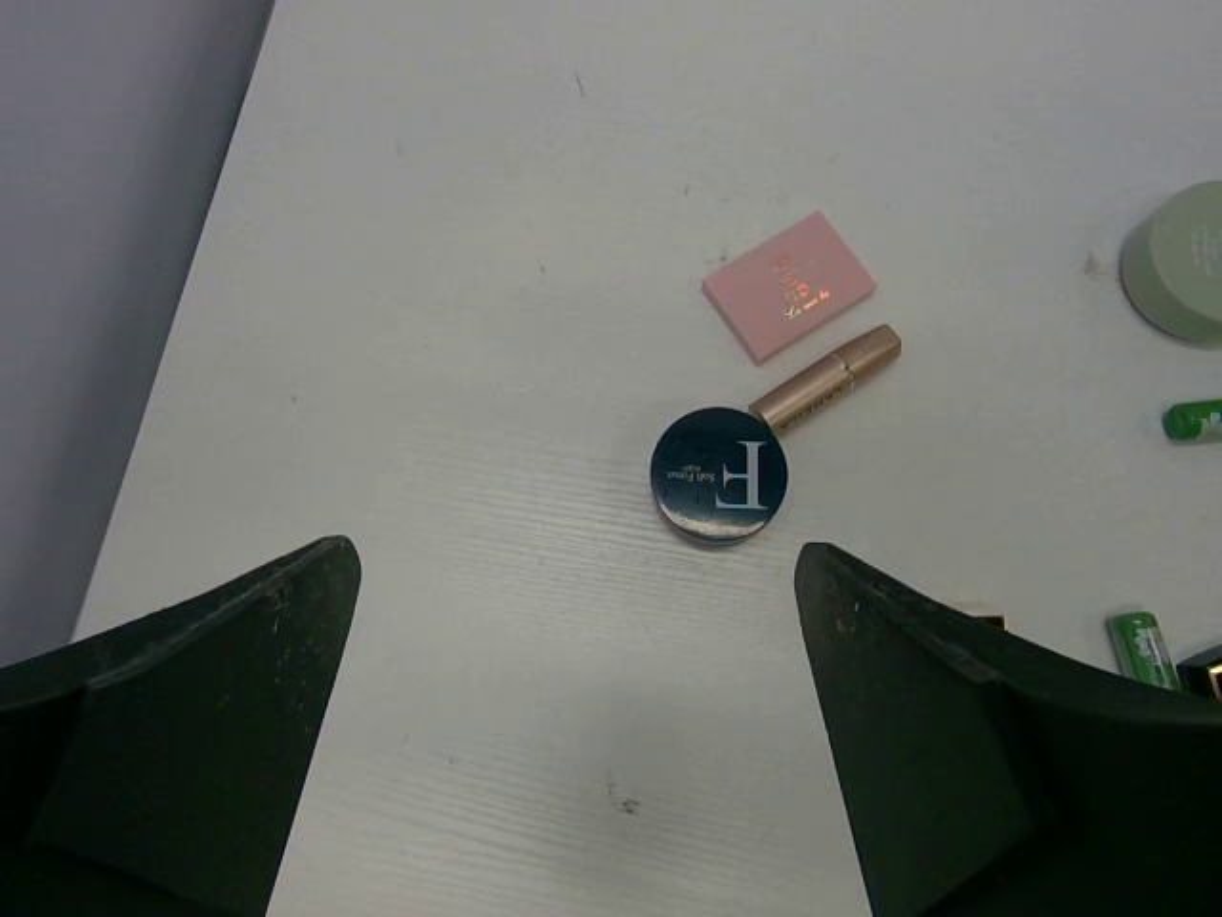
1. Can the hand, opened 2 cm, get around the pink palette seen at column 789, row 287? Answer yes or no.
no
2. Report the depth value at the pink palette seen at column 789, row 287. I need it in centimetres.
about 37.9 cm
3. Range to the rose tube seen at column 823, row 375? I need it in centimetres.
about 35.8 cm
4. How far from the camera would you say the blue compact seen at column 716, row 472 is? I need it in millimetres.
about 342 mm
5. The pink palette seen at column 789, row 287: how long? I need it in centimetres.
about 7.5 cm
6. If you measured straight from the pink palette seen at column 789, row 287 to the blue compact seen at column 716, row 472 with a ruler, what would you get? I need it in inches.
about 4.3 in
